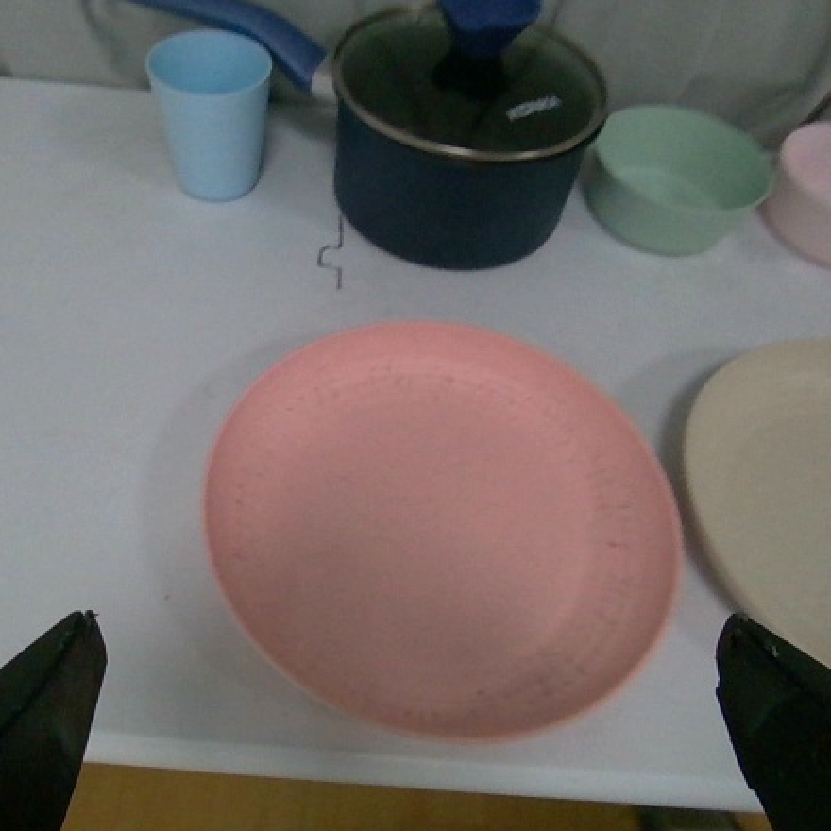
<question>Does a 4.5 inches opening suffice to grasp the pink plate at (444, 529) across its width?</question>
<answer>No.</answer>
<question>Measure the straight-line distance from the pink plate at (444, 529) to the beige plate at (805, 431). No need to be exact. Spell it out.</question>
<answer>Nine inches.</answer>
